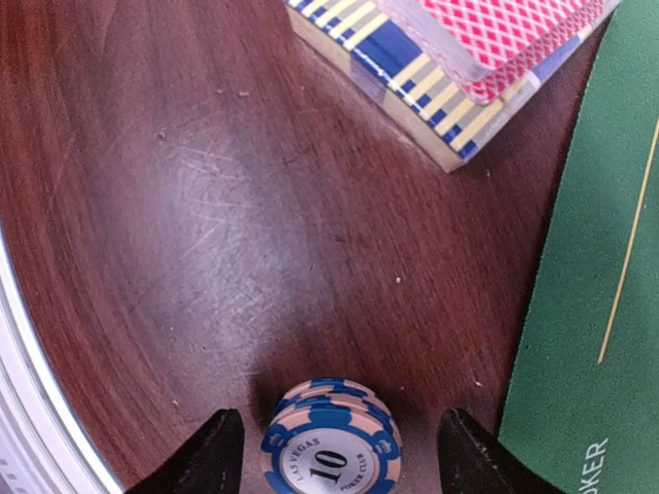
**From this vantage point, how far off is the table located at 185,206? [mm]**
102

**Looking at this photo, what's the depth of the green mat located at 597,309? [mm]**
92

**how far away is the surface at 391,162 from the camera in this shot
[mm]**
96

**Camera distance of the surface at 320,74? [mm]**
96

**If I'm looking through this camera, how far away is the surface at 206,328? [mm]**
104

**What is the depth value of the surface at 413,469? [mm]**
102

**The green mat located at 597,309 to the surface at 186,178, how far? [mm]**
140

